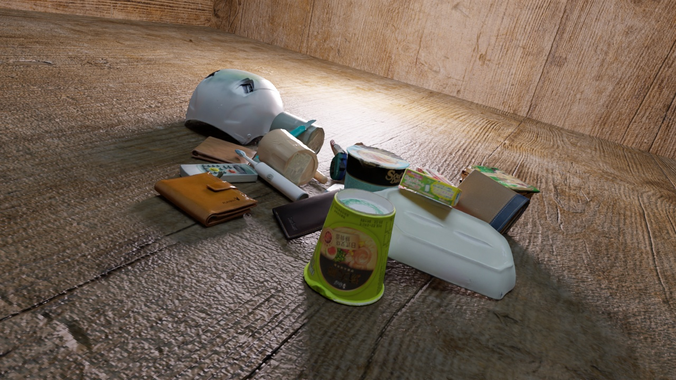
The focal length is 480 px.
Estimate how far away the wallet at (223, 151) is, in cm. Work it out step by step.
Opposite edges: (199, 144), (252, 157)
Real span ~ 11.3 cm
Span in pixels = sqrt((252 - 199)**2 + (157 - 144)**2) = 55 px
Distance = focal length * real span / span in pixels = 480 * 11.3 / 55 = 98.6 cm
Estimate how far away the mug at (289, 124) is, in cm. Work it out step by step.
Opposite edges: (274, 117), (323, 142)
Real span ~ 12.6 cm
Span in pixels = sqrt((323 - 274)**2 + (142 - 117)**2) = 55 px
Distance = focal length * real span / span in pixels = 480 * 12.6 / 55 = 110.0 cm
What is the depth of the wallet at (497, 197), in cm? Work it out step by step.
Opposite edges: (459, 184), (519, 217)
Real span ~ 12.1 cm
Span in pixels = sqrt((519 - 459)**2 + (217 - 184)**2) = 68 px
Distance = focal length * real span / span in pixels = 480 * 12.1 / 68 = 85.4 cm
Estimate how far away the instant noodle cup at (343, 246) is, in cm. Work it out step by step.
Opposite edges: (379, 195), (334, 301)
Real span ~ 15.1 cm
Span in pixels = sqrt((379 - 334)**2 + (301 - 195)**2) = 115 px
Distance = focal length * real span / span in pixels = 480 * 15.1 / 115 = 63.0 cm
